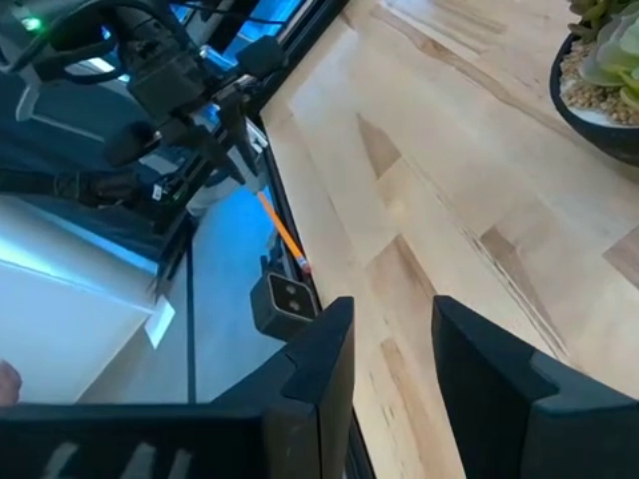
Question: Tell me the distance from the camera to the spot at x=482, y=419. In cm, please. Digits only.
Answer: 7.3

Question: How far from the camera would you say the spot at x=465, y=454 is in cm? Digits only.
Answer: 8.1

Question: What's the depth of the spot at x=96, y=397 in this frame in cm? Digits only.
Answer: 329.4

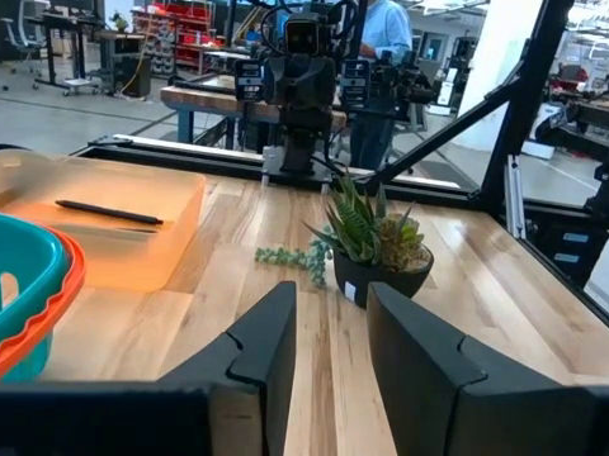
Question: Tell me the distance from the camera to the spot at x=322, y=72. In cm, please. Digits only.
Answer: 56.8

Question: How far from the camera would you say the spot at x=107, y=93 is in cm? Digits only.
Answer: 524.3

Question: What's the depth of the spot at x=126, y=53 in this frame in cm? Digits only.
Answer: 512.9

